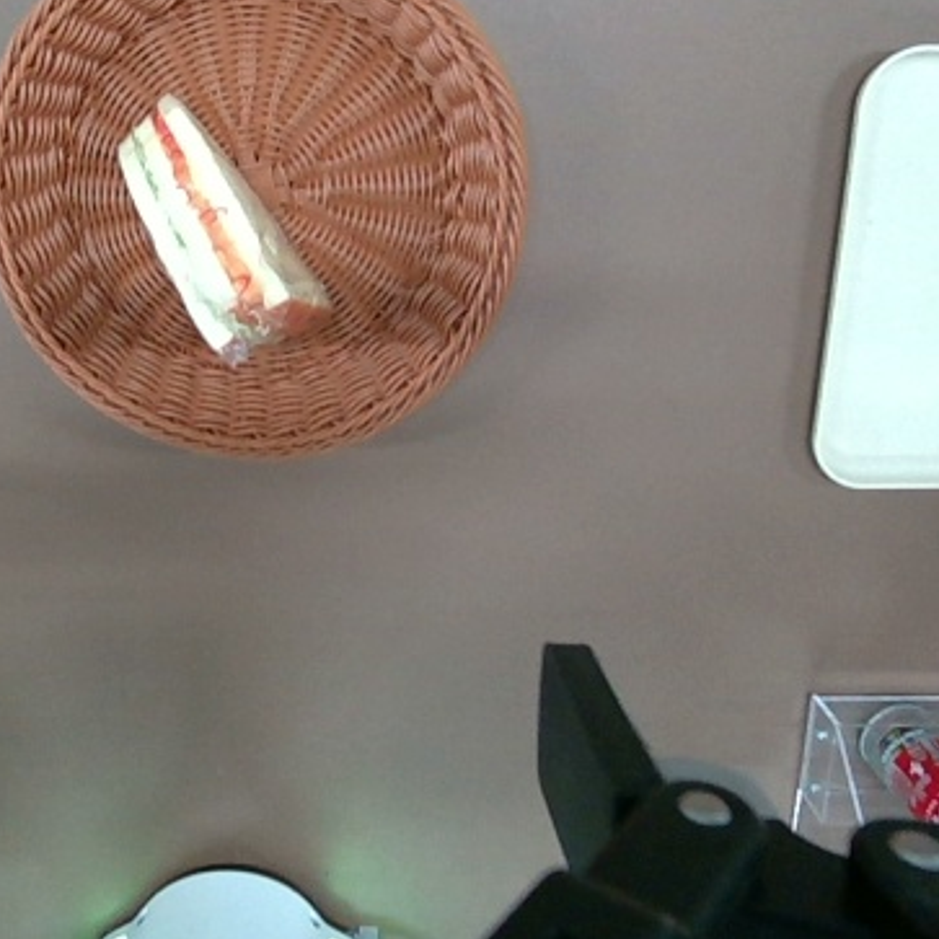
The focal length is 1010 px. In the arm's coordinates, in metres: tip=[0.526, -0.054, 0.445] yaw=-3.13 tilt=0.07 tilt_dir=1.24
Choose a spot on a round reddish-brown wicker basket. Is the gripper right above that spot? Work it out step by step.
Round reddish-brown wicker basket: pixel (404, 32)
Where the gripper would land: (318, 259)
Gap right in the picture ≈ 0.048 m
Gap up in the picture ≈ 0.124 m
Picture right, in the arm's axes = (cos(yaw), sin(yaw)) = (cos(-3.13), sin(-3.13)) = (-1.000, -0.012)
Picture up, in the arm's axes = (-sin(yaw), cos(yaw)) = (0.012, -1.000)
Move = gap right · picture right + gap up · picture up = 0.048 · (-1.000, -0.012) + 0.124 · (0.012, -1.000) = (-0.047, -0.125) m
Goal = tip + move = (0.526, -0.054) + (-0.047, -0.125) = (0.479, -0.179) m
Distance to move = √((-0.047)² + (-0.125)²) = 0.134 m
Lined up (within 0.02 m)? 0.134 ≥ 0.02, so no
